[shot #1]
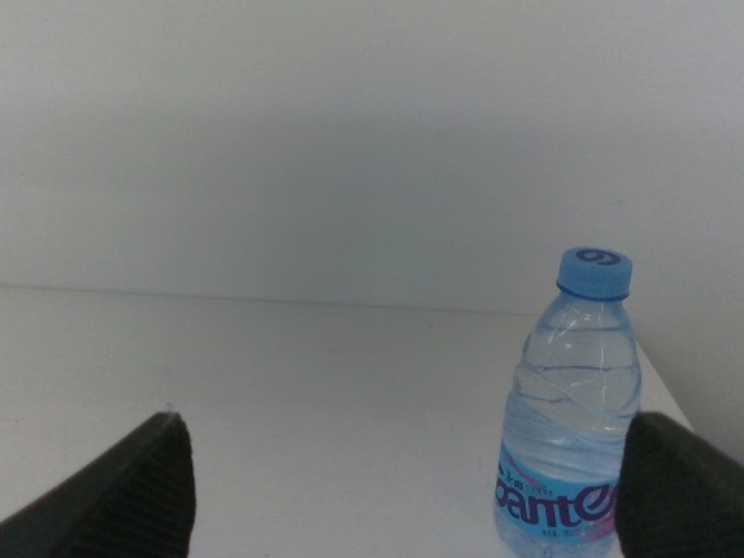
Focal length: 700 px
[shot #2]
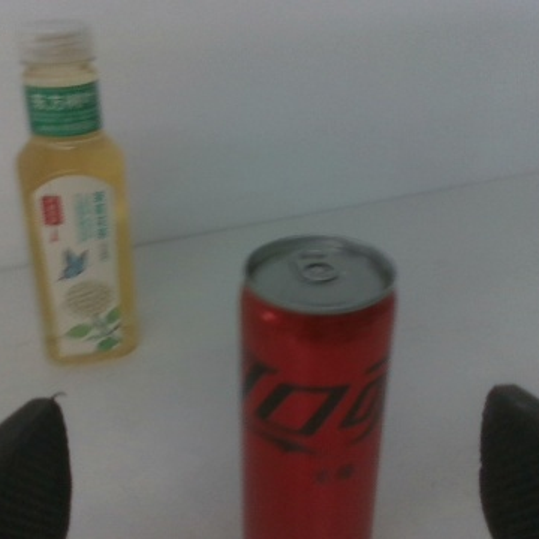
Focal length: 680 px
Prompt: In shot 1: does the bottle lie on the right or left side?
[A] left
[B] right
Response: B

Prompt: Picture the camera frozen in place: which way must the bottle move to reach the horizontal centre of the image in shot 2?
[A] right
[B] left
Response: A

